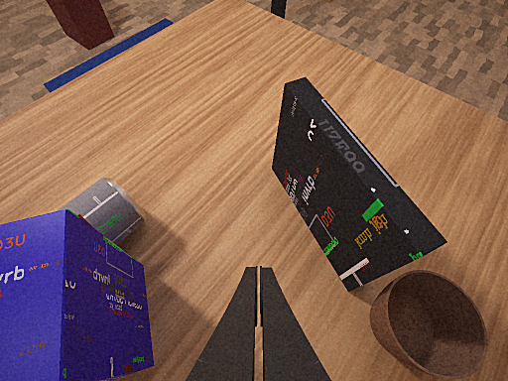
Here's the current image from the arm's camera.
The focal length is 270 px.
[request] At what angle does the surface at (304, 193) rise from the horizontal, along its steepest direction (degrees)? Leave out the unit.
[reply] 90
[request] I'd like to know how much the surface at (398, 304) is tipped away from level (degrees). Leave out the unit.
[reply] 0
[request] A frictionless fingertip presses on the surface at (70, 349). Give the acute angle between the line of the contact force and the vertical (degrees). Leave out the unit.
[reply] 90
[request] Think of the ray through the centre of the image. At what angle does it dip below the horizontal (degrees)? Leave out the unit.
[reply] 61
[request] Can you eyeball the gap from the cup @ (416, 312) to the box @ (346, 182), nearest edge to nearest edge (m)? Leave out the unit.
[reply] 0.007
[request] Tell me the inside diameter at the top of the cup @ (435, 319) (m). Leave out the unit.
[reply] 0.064
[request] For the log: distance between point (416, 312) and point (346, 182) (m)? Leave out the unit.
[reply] 0.141
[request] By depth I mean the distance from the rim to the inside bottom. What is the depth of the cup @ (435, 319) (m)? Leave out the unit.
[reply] 0.043
